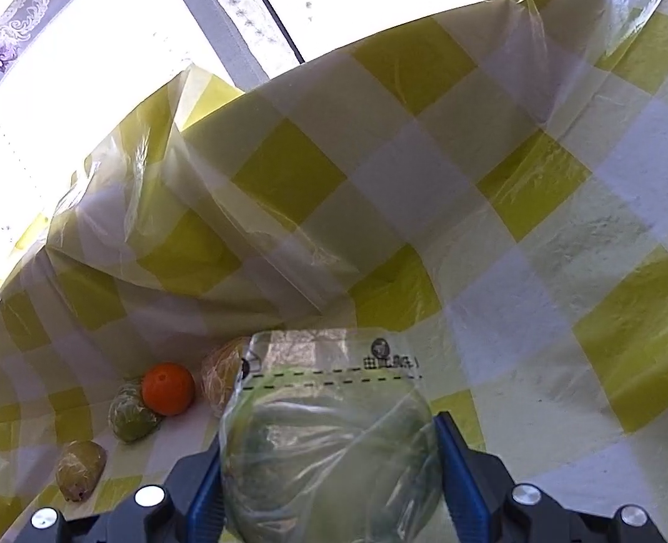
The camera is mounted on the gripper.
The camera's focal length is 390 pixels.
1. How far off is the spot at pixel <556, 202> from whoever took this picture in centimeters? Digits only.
17.3
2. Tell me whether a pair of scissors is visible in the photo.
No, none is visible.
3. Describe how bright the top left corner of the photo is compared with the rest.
The top left corner is overexposed and much brighter than the rest of the photo.
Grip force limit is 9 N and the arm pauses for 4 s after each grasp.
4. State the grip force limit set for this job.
The grip force limit is 9 N.
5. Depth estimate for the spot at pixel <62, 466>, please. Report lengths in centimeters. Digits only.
23.5
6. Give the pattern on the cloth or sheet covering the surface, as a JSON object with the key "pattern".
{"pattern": "checkered"}
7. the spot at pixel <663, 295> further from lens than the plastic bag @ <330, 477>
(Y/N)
Y
